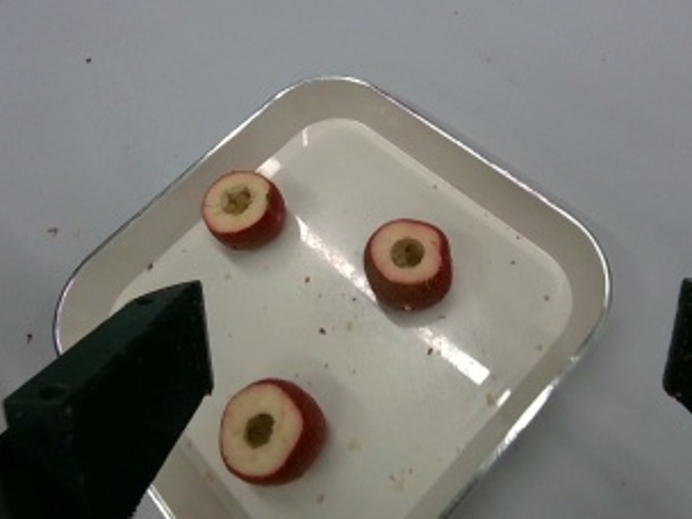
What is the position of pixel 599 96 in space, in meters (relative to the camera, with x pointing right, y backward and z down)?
(0.103, -0.192, -0.066)

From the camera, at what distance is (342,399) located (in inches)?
6.42

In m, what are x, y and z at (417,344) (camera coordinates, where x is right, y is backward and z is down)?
(0.024, -0.165, 0.029)

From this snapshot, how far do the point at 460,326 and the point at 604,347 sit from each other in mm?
47

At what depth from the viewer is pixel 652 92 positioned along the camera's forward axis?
0.617 ft

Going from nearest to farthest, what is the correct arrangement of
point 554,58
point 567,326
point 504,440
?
point 504,440 → point 567,326 → point 554,58

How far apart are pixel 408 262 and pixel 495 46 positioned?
12.0 cm

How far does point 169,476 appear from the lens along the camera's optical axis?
158mm

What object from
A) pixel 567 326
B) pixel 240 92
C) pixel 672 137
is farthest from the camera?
pixel 240 92

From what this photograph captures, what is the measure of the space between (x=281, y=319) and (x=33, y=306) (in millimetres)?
108

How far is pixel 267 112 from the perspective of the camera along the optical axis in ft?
0.67

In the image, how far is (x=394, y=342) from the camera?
0.17 meters

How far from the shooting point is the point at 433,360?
0.16m

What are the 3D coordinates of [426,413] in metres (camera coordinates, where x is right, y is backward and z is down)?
(0.026, -0.155, 0.049)

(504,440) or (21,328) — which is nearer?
(504,440)

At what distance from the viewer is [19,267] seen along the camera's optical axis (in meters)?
0.22

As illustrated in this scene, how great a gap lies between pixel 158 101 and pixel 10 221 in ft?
0.28

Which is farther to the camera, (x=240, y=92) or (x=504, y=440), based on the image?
(x=240, y=92)

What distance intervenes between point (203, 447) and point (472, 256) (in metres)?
0.11

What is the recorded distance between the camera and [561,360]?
0.14 m

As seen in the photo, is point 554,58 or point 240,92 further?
point 240,92

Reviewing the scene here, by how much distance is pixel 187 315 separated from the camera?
0.09 meters

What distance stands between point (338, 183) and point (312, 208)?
15mm
